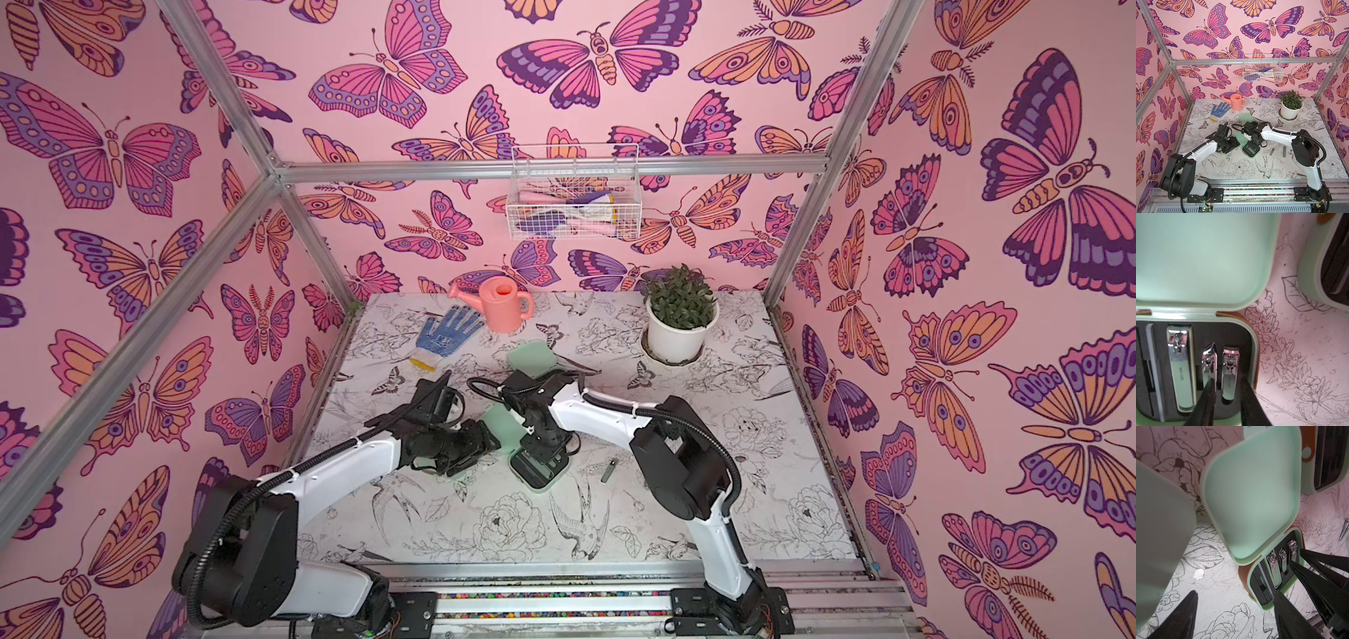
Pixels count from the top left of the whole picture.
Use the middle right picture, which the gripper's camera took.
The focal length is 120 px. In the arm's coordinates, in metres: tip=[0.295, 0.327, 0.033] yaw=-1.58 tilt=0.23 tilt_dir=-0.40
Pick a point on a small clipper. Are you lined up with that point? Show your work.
Small clipper: at (1229, 375)
Going straight down, the gripper lands at: (1227, 377)
Gap right in the image ≈ 0.002 m
Gap up in the image ≈ 0.002 m
Image right, in the arm's axes = (cos(yaw), sin(yaw)) = (cos(-1.58), sin(-1.58)) = (-0.009, -1.000)
Image up, in the arm's axes = (-sin(yaw), cos(yaw)) = (1.000, -0.009)
Move = gap right · image right + gap up · image up = 0.002 · (-0.009, -1.000) + 0.002 · (1.000, -0.009) = (0.002, -0.002) m
Target = tip + move = (0.295, 0.327) + (0.002, -0.002) = (0.297, 0.325) m
Distance to move = √(0.002² + (-0.002)²) = 0.003 m
Lined up (within 0.02 m)? 0.003 < 0.02, so yes
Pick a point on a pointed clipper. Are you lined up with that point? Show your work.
Pointed clipper: at (1209, 358)
Going straight down, the gripper lands at: (1227, 377)
Gap right in the image ≈ -0.015 m
Gap up in the image ≈ 0.018 m
Image right, in the arm's axes = (cos(yaw), sin(yaw)) = (cos(-1.58), sin(-1.58)) = (-0.009, -1.000)
Image up, in the arm's axes = (-sin(yaw), cos(yaw)) = (1.000, -0.009)
Move = gap right · image right + gap up · image up = -0.015 · (-0.009, -1.000) + 0.018 · (1.000, -0.009) = (0.018, 0.015) m
Target = tip + move = (0.295, 0.327) + (0.018, 0.015) = (0.313, 0.342) m
Distance to move = √(0.018² + 0.015²) = 0.023 m
Lined up (within 0.02 m)? 0.023 ≥ 0.02, so no
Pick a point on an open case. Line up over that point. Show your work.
Open case: at (1177, 259)
Going straight down, the gripper lands at: (1227, 377)
Gap right in the image ≈ -0.033 m
Gap up in the image ≈ 0.087 m
Image right, in the arm's axes = (cos(yaw), sin(yaw)) = (cos(-1.58), sin(-1.58)) = (-0.009, -1.000)
Image up, in the arm's axes = (-sin(yaw), cos(yaw)) = (1.000, -0.009)
Move = gap right · image right + gap up · image up = -0.033 · (-0.009, -1.000) + 0.087 · (1.000, -0.009) = (0.087, 0.032) m
Target = tip + move = (0.295, 0.327) + (0.087, 0.032) = (0.382, 0.359) m
Distance to move = √(0.087² + 0.032²) = 0.093 m
Lined up to begin with (within 0.02 m)? 0.093 ≥ 0.02, so no
